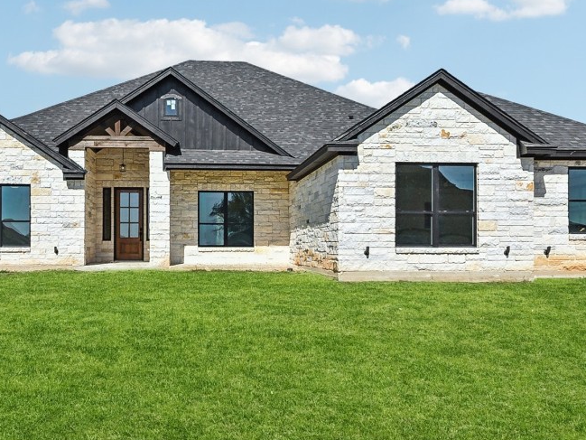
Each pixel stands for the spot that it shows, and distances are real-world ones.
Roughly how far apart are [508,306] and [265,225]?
10.0 metres

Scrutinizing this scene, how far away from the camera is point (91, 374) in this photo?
309 inches

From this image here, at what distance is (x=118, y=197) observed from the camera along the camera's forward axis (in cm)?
2111

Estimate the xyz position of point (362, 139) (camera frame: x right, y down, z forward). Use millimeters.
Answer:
(1711, -2002, 15769)

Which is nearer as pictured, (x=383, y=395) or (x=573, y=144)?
(x=383, y=395)

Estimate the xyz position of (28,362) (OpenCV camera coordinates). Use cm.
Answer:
(-367, 198, 823)

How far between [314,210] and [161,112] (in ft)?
23.0

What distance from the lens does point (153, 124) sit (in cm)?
2104

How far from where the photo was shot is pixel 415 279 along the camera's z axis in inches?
624

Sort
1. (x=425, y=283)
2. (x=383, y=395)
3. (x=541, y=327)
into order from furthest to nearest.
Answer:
(x=425, y=283)
(x=541, y=327)
(x=383, y=395)

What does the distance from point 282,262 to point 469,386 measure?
43.1 feet

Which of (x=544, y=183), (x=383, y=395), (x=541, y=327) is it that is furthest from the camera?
(x=544, y=183)

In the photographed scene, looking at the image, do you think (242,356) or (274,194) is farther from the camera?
(274,194)

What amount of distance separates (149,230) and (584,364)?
13630 millimetres

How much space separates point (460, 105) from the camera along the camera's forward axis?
53.4ft

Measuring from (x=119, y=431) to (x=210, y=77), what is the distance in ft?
73.1

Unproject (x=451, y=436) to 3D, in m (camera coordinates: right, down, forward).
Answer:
(1.69, 2.32, 6.68)

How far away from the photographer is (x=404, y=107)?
16070 millimetres

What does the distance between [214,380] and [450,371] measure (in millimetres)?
3222

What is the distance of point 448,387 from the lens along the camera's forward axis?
26.2ft

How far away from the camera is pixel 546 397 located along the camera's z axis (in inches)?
309

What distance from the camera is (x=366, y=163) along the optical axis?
1582cm
